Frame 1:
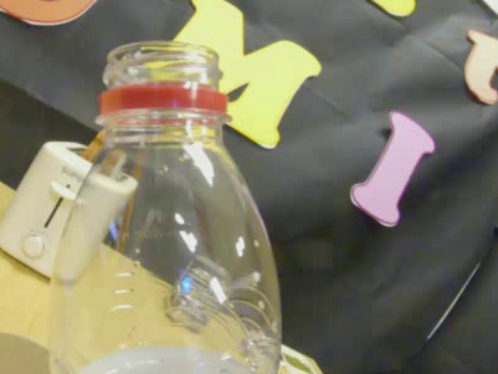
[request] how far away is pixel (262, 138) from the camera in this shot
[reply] 86.3 cm.
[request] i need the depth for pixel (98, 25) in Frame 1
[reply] 76.6 cm.
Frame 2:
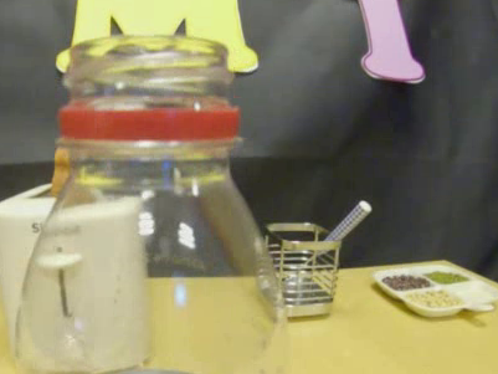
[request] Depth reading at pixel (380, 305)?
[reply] 47.0 cm.
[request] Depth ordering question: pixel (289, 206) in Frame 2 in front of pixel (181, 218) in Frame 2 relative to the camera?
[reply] No.
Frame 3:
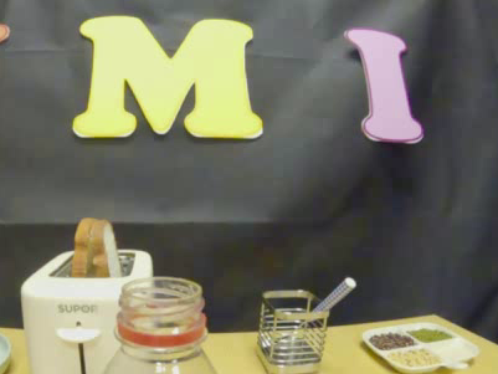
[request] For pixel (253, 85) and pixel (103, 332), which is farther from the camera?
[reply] Pixel (253, 85).
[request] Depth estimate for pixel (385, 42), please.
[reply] 84.3 cm.
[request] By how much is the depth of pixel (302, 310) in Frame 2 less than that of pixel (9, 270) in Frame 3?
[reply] 16.5 cm.
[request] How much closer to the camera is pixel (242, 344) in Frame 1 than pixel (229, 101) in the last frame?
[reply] 64.3 cm.
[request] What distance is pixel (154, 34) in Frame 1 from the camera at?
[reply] 80.1 cm.
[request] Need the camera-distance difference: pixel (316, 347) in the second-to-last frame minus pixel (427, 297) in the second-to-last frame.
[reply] -11.5 cm.
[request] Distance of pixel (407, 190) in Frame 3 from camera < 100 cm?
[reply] Yes.
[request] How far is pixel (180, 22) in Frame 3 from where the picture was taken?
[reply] 74.7 cm.
